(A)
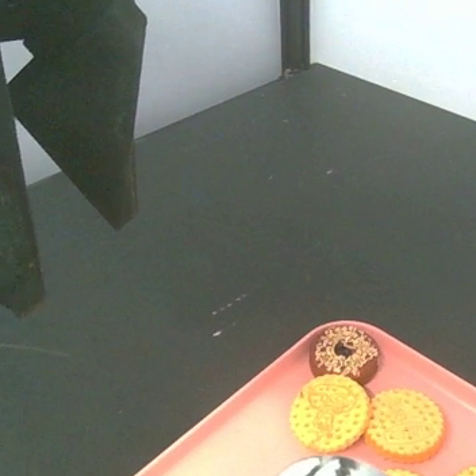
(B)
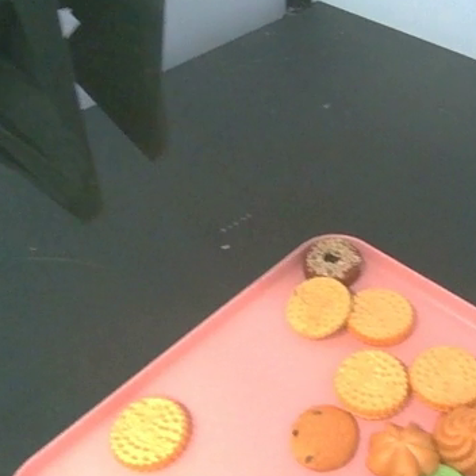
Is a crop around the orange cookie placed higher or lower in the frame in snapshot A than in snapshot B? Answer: Lower
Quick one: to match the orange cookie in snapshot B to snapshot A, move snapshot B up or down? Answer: Down
